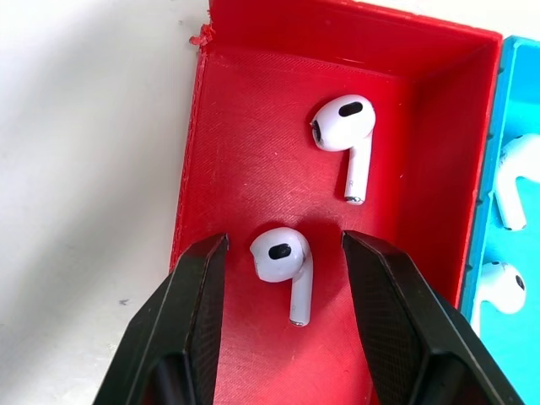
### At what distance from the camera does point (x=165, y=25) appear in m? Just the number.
0.105

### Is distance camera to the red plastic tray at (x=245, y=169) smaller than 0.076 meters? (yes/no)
no

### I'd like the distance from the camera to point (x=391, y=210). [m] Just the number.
0.117

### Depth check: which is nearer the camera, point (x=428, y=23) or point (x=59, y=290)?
point (x=428, y=23)

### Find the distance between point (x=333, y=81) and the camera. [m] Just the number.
0.111

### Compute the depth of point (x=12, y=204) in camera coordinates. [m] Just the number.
0.104

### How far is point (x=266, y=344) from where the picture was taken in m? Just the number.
0.114

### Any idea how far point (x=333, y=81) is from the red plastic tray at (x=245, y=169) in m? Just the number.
0.041

